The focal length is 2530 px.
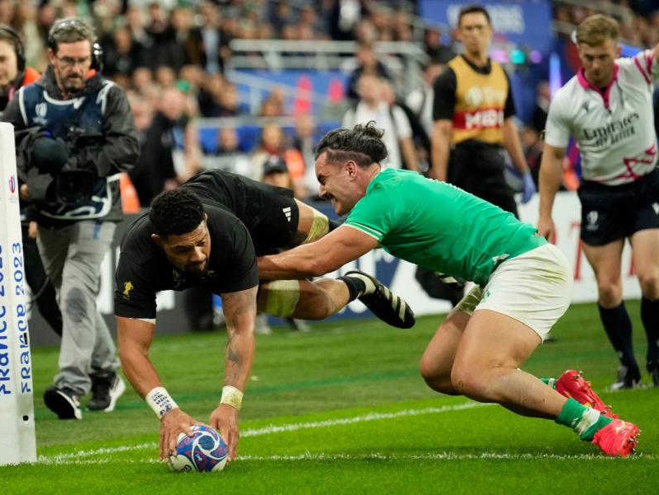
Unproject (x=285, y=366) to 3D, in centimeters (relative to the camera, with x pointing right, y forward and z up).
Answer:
(-39, 2284, -108)

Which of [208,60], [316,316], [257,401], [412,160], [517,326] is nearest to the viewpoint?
[517,326]

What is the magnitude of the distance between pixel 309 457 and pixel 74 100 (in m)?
4.89

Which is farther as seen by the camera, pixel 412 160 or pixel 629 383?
pixel 412 160

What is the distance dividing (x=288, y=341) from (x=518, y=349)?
13.5 metres

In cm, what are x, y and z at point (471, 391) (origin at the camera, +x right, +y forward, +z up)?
(73, 1298, -74)

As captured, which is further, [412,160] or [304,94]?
[304,94]

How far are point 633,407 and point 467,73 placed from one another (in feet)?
23.5

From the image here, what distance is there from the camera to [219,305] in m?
28.9

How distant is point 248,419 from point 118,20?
960 inches

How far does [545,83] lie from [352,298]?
29805mm

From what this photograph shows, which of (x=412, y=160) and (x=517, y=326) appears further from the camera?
(x=412, y=160)

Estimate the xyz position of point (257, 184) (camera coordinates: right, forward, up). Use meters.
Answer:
(-0.46, 15.93, 0.40)

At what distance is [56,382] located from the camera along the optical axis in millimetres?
17654

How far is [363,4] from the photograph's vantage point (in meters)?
52.8

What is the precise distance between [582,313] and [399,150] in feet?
9.41

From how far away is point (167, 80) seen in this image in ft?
122

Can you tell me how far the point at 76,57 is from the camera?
17.5 metres

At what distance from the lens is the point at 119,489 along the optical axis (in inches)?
477

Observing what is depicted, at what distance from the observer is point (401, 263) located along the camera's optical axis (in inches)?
1188

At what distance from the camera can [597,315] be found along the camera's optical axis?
1142 inches

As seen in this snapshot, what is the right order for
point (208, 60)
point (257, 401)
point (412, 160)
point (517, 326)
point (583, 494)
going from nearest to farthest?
point (583, 494) → point (517, 326) → point (257, 401) → point (412, 160) → point (208, 60)

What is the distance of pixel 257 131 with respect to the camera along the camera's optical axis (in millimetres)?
40647
